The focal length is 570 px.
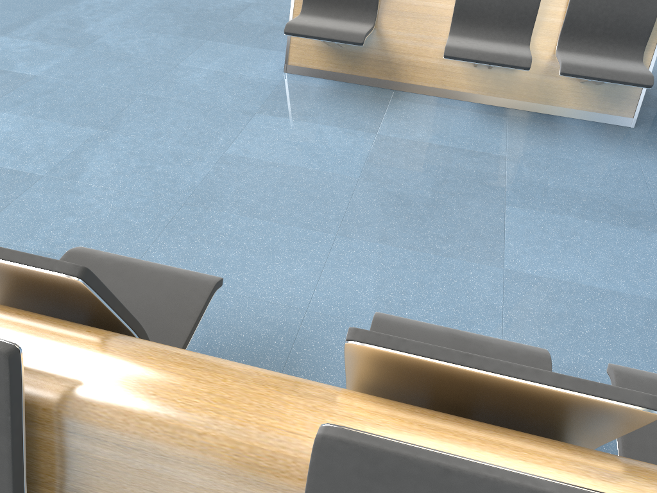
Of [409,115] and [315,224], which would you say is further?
[409,115]

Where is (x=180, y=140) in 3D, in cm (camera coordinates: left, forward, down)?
(81, 311, -58)

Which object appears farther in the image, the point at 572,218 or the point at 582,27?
the point at 582,27

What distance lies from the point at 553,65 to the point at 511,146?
2.27ft

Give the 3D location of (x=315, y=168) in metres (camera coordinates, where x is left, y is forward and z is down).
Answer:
(0.07, 2.97, -0.41)

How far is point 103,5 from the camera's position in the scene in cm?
474

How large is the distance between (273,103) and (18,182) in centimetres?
151

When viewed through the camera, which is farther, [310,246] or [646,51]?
[646,51]

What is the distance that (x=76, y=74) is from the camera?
3.69 m

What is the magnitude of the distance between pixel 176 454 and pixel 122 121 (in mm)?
2710

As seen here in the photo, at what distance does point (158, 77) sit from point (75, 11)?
4.92 feet

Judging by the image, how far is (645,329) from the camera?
2205 mm

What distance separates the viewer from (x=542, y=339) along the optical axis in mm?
2134

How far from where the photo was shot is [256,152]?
3.06 meters

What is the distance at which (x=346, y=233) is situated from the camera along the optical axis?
8.41ft

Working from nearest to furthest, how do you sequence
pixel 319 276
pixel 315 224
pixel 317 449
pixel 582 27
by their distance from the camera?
pixel 317 449 < pixel 319 276 < pixel 315 224 < pixel 582 27

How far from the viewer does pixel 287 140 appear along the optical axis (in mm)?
3181

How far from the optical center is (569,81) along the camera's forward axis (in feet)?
11.6

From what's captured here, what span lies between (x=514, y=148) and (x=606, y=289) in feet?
3.79

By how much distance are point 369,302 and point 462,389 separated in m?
1.26

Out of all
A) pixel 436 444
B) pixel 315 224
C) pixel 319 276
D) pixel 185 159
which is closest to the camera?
pixel 436 444

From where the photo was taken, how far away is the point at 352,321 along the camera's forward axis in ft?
7.06

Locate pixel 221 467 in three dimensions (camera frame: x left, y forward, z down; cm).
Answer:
(17, 91, 35)
